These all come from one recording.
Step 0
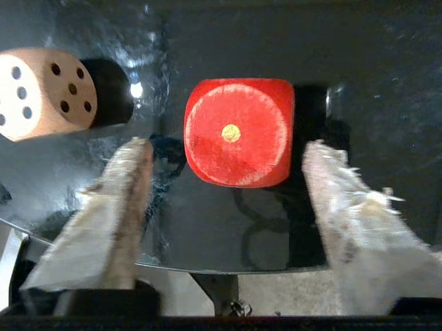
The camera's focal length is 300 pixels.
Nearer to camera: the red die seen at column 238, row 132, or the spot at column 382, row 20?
red die seen at column 238, row 132

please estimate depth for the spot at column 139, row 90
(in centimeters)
19.9

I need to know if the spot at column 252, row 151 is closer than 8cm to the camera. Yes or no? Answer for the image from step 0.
No.

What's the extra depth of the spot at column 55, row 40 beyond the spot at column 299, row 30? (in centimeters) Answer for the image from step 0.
3.9

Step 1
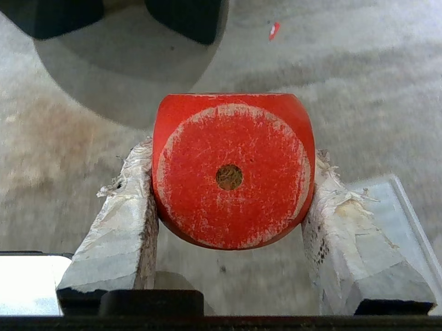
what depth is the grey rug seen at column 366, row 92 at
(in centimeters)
78.6

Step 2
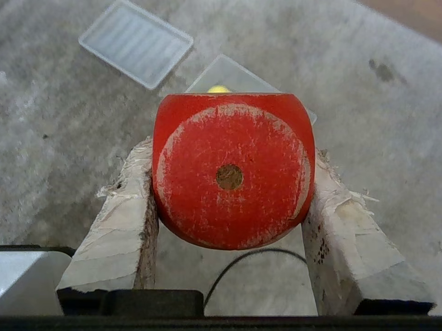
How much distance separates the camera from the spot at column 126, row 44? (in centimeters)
78.0

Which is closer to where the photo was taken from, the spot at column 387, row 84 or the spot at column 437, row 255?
spot at column 437, row 255

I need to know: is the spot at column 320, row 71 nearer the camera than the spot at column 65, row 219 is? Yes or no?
No.

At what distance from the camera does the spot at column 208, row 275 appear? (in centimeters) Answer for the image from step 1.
62.6

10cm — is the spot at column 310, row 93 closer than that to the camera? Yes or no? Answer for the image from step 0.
No.

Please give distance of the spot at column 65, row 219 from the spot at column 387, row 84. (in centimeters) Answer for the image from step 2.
82.8

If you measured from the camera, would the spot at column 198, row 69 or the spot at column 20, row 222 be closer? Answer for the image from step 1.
spot at column 20, row 222

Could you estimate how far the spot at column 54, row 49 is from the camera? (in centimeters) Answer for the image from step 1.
84.4

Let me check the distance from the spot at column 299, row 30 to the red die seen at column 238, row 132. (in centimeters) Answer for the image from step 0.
7.9

